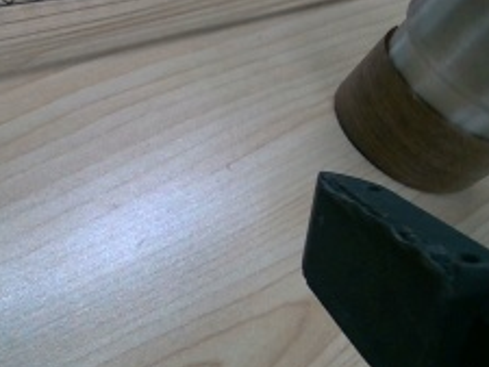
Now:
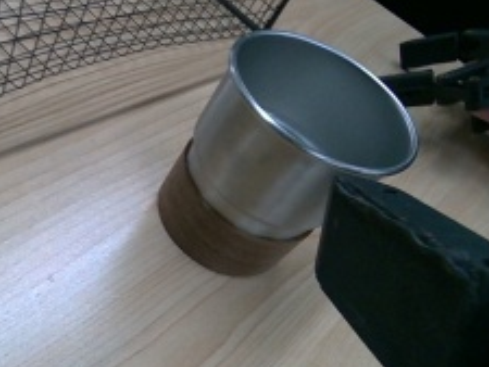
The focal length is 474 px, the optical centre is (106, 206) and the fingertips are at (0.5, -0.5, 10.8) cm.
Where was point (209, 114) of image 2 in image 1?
out of view
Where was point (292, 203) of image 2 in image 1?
out of view
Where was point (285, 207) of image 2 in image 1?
out of view
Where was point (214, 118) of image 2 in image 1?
out of view
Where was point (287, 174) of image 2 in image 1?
out of view
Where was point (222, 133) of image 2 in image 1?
out of view
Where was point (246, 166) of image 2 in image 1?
out of view
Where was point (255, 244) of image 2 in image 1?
[471, 146]
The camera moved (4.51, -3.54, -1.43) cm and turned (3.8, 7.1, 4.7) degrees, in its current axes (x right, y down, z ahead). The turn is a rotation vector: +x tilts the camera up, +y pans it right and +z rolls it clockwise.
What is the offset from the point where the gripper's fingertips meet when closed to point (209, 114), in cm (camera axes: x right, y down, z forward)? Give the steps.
Match in image 1: out of view, so can't triangulate
Depth ≈ 18.5 cm
Right of the camera = (x − centre x) × depth ÷ focal length = (209 − 106) × 18.5 ÷ 474 = 4.0 cm
Down from the camera = (y − centre y) × depth ÷ focal length = (114 − 206) × 18.5 ÷ 474 = -3.6 cm
From the fingertips = (right, down, depth) − fingertips = (4.0, -3.6, 18.5) − (0.5, -0.5, 10.8) = (3.5, -3.1, 7.7) cm
Between the fingers? no
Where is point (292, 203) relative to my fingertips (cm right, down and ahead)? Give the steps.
Match in image 1: out of view, so can't triangulate
Depth ≈ 17.3 cm
Right of the camera = (x − centre x) × depth ÷ focal length = (292 − 106) × 17.3 ÷ 474 = 6.8 cm
Down from the camera = (y − centre y) × depth ÷ focal length = (203 − 206) × 17.3 ÷ 474 = -0.1 cm
From the fingertips = (right, down, depth) − fingertips = (6.8, -0.1, 17.3) − (0.5, -0.5, 10.8) = (6.3, 0.4, 6.5) cm
Between the fingers? no
